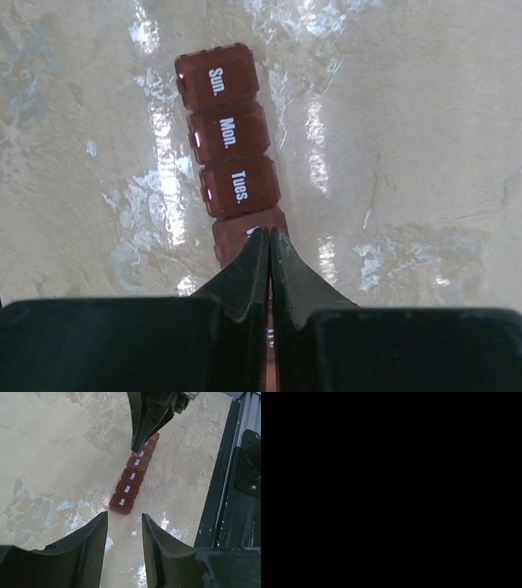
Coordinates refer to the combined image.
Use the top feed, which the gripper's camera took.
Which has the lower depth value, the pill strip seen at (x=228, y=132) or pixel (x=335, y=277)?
pill strip seen at (x=228, y=132)
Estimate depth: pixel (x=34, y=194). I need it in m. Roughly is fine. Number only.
0.22
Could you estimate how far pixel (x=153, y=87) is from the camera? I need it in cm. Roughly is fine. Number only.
21
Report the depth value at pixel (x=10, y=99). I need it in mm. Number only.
214
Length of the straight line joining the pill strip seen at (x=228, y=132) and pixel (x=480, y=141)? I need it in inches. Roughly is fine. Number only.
6
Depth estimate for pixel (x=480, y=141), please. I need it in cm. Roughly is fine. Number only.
21
